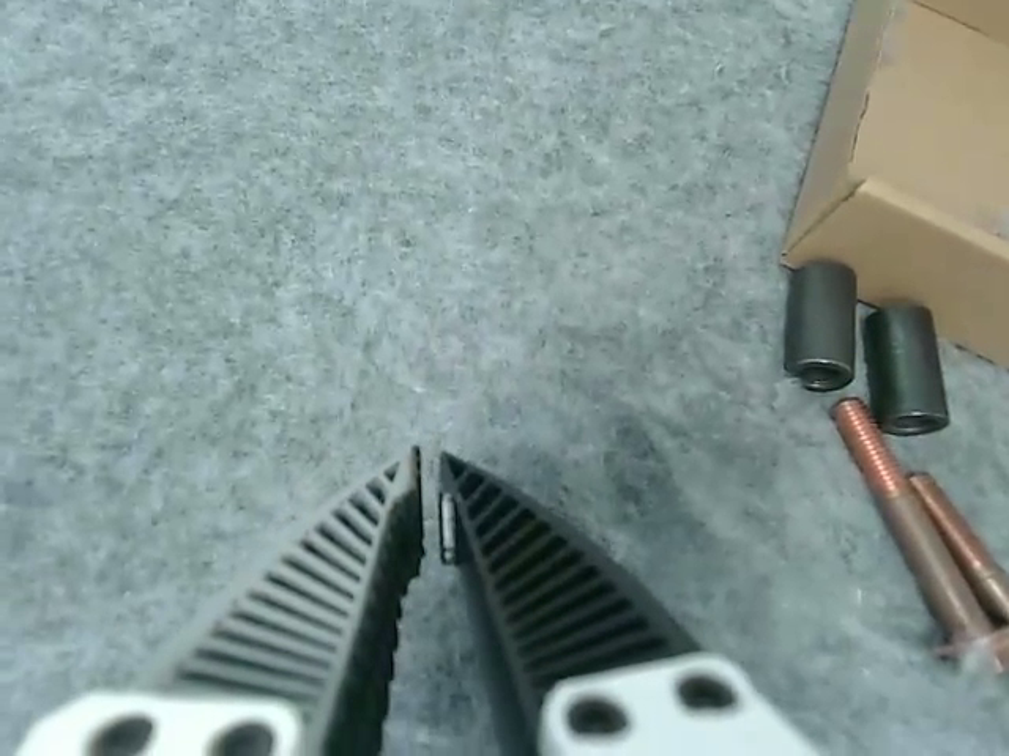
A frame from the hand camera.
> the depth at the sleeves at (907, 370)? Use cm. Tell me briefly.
The camera is separated from the sleeves at (907, 370) by 19.3 cm.
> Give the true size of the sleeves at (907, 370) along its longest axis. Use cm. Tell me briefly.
Measured end to end, the sleeves at (907, 370) is approximately 3.8 cm.
